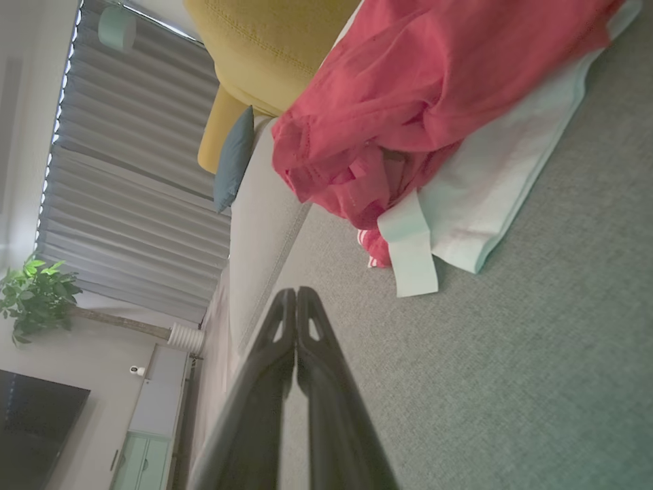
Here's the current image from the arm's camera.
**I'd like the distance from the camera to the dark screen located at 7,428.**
~1.990 meters

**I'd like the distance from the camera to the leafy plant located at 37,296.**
~2.823 meters

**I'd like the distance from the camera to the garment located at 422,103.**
~0.151 meters

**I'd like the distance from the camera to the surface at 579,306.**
~0.129 meters

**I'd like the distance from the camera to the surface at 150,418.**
~2.337 meters

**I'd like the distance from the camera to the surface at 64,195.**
~3.418 meters

